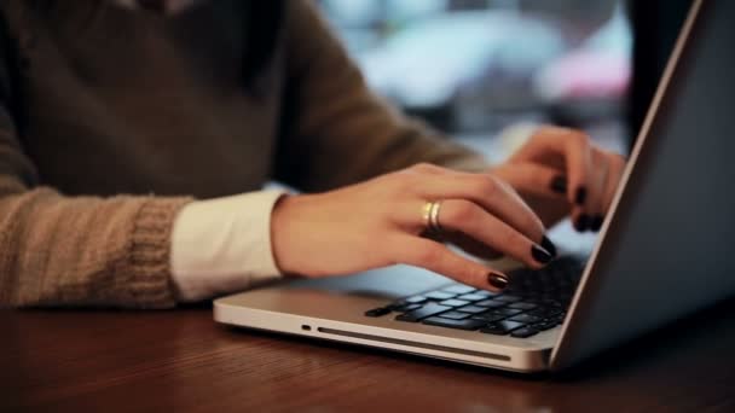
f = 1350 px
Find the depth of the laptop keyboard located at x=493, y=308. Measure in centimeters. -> 80.1 cm
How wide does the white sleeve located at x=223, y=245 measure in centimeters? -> 6.9 cm
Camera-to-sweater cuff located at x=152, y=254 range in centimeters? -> 89.1 cm
